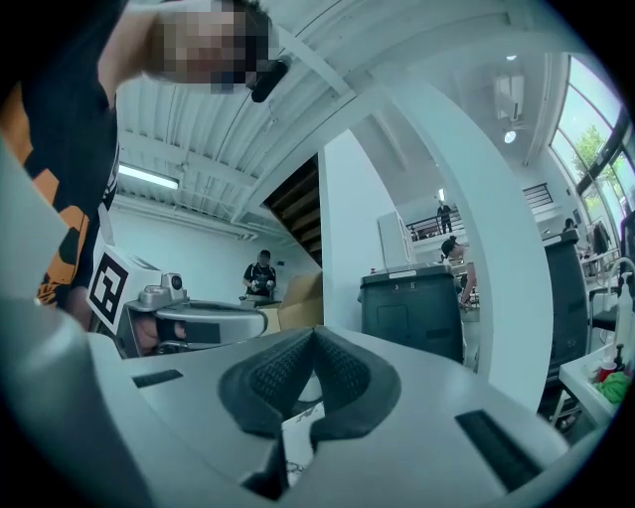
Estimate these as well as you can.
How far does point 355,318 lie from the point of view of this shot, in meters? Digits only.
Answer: 1.07
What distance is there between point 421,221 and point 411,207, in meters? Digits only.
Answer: 0.69
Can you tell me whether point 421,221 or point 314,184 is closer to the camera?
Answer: point 314,184
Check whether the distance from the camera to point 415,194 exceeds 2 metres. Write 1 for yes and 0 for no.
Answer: 1
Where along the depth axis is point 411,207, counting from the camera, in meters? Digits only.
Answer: 5.23
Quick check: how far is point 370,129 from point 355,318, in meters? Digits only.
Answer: 4.53
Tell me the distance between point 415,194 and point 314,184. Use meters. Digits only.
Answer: 4.73
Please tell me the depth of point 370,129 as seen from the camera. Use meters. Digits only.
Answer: 3.19
